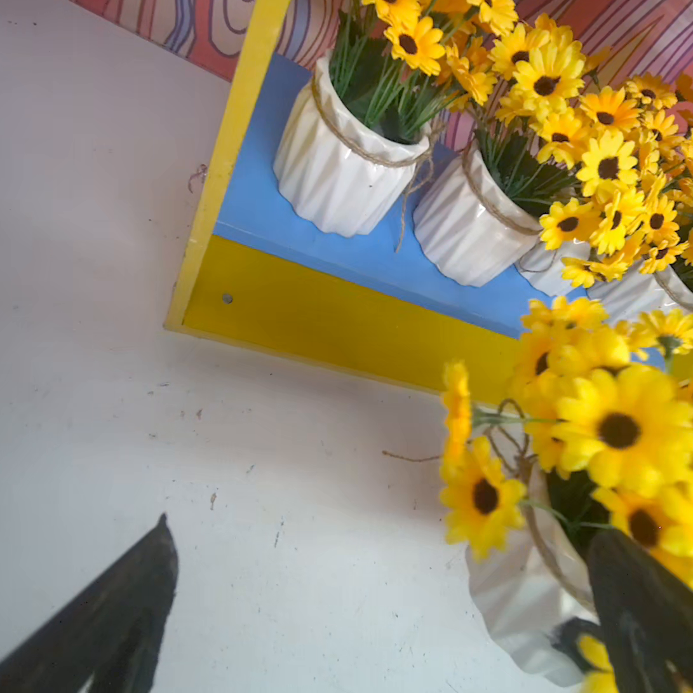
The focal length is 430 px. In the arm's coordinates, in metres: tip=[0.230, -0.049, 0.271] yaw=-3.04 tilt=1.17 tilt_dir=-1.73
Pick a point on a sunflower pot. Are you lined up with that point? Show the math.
Sunflower pot: at (346, 171)
Where the gripper would land, going straight down: (171, 610)
Gap right in the image ≈ 0.013 m
Gap up in the image ≈ 0.203 m
Image right, in the arm's axes = (cos(yaw), sin(yaw)) = (cos(-3.04), sin(-3.04)) = (-0.995, -0.101)
Image up, in the arm's axes = (-sin(yaw), cos(yaw)) = (0.101, -0.995)
Move = gap right * image right + gap up * image up = 0.013 * (-0.995, -0.101) + 0.203 * (0.101, -0.995) = (0.008, -0.203) m
New position = tip + move = (0.230, -0.049) + (0.008, -0.203) = (0.238, -0.252) m
Length of the move = sqrt(0.008^2 + (-0.203)^2) = 0.203 m
Lined up (within 0.02 m)? 0.203 >= 0.02, so no
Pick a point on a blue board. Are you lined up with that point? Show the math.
Blue board: at (257, 219)
Where the gripper would land, going straight down: (171, 610)
Gap right in the image ≈ -0.024 m, after correcting for the viewing angle (in raw pixels, the point is right of the landing spot)
Gap up in the image ≈ 0.192 m
Image right, in the arm's axes = (cos(yaw), sin(yaw)) = (cos(-3.04), sin(-3.04)) = (-0.995, -0.101)
Image up, in the arm's axes = (-sin(yaw), cos(yaw)) = (0.101, -0.995)
Move = gap right * image right + gap up * image up = -0.024 * (-0.995, -0.101) + 0.192 * (0.101, -0.995) = (0.043, -0.189) m
New position = tip + move = (0.230, -0.049) + (0.043, -0.189) = (0.273, -0.238) m
Length of the move = sqrt(0.043^2 + (-0.189)^2) = 0.194 m
Lined up (within 0.02 m)? 0.194 >= 0.02, so no
